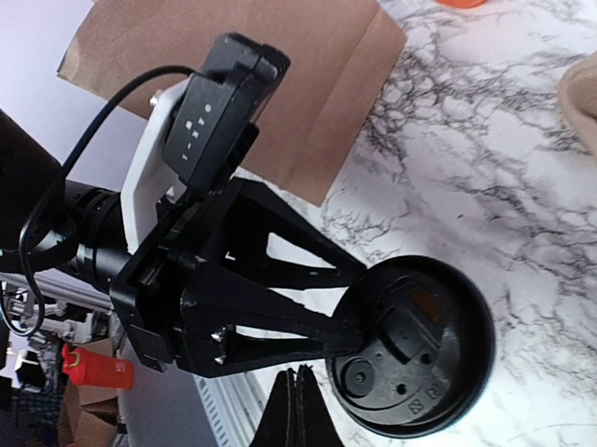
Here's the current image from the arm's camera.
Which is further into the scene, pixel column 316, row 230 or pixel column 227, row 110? pixel column 316, row 230
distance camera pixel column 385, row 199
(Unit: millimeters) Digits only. 308
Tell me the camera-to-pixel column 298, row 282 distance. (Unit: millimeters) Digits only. 186
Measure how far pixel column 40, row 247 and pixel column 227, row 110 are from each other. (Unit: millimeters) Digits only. 125
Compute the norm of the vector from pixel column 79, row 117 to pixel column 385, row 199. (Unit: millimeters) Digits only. 546
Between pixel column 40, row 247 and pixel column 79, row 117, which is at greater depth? pixel column 79, row 117
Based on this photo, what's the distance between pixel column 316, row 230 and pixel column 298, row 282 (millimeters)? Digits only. 37
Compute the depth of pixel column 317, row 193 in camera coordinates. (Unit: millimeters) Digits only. 368
